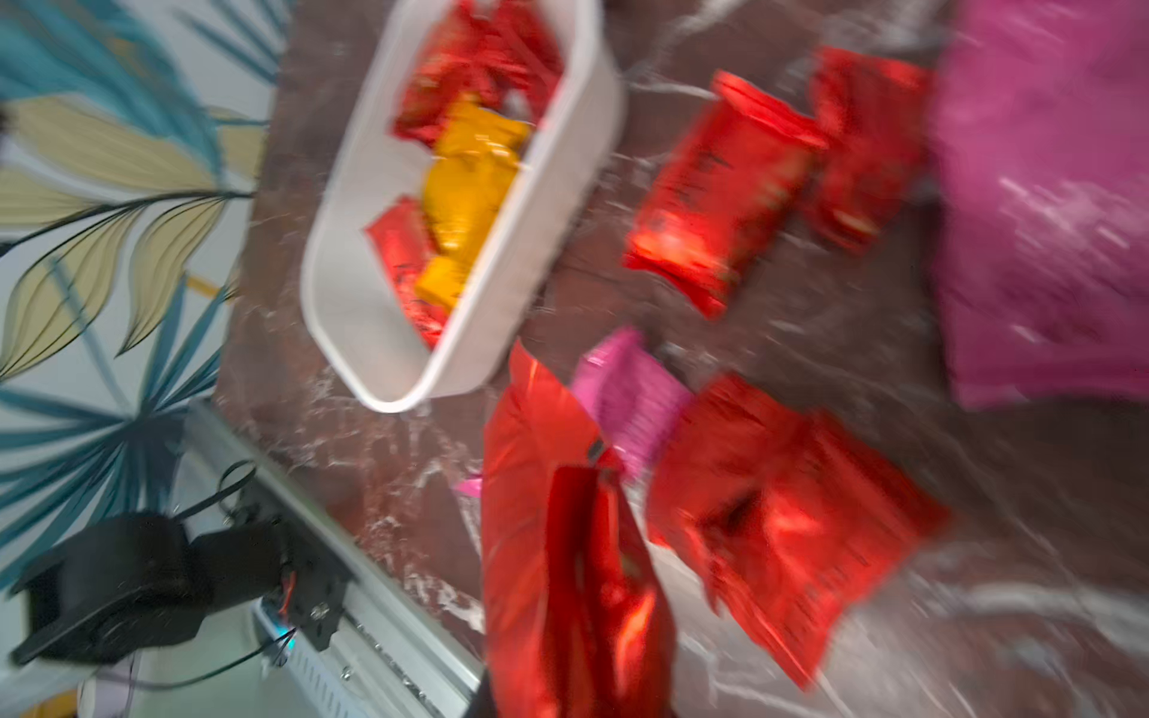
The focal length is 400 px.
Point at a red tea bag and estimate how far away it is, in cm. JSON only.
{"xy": [727, 185], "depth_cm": 18.4}
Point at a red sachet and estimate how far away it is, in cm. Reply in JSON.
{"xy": [784, 510], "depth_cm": 16.3}
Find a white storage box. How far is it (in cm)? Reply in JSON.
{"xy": [377, 352], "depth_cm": 28.8}
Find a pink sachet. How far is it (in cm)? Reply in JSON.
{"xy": [624, 387], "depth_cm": 19.7}
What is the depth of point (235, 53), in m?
0.512
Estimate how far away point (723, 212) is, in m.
0.181
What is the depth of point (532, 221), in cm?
21.2
